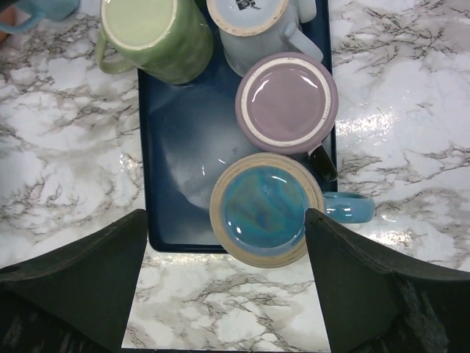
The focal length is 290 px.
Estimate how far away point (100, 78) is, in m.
0.354
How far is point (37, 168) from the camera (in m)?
0.379
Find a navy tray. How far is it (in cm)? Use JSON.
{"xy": [192, 135], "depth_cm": 33.4}
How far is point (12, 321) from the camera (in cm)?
6.1
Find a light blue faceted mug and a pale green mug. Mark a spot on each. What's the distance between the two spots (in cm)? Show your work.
Light blue faceted mug: at (261, 198), depth ≈ 20.8 cm
Pale green mug: at (162, 37), depth ≈ 24.3 cm
Difference across the image ≈ 15.6 cm
Depth difference = 24.3 - 20.8 = 3.5 cm
Distance = √(difference across the image² + depth difference²) = √(15.6² + 3.5²) = 16.0 cm
